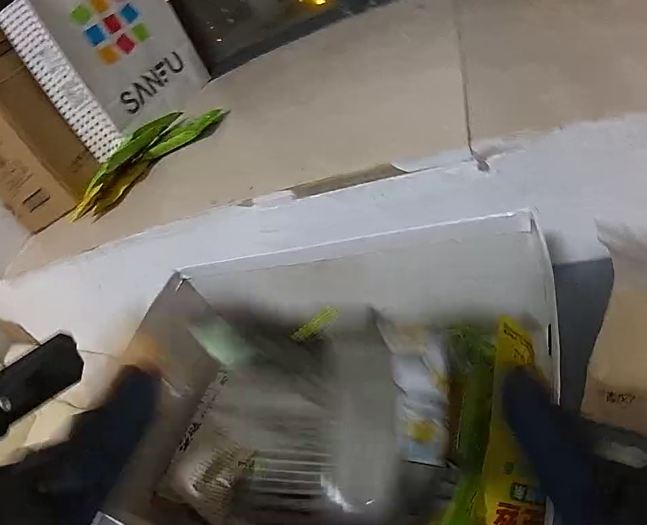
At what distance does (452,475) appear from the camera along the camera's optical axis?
0.596ft

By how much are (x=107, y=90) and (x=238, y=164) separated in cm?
41.2

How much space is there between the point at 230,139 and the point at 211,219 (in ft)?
0.498

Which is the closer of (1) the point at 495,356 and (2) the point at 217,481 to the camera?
(1) the point at 495,356

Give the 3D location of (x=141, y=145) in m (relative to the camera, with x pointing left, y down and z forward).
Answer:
(0.265, -0.168, 0.551)

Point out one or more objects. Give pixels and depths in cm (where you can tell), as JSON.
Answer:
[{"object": "grey chip bag", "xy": [305, 432]}, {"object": "SANFU paper bag", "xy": [115, 45], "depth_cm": 62.5}, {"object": "green-yellow pack", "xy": [495, 486], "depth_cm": 15.3}]

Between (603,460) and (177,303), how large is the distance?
1.062 ft

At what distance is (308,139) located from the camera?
36.7 centimetres

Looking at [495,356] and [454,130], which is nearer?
[495,356]

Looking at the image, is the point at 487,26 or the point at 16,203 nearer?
the point at 487,26

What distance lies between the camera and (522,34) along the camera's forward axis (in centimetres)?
32.5

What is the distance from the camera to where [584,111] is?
217 millimetres

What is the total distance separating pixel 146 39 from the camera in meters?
0.684

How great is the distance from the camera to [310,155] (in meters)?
0.342

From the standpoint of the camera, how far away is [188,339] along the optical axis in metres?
0.338

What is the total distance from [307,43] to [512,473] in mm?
691

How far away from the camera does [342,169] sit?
303 mm

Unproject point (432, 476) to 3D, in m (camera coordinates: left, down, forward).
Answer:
(-0.055, 0.108, 0.186)
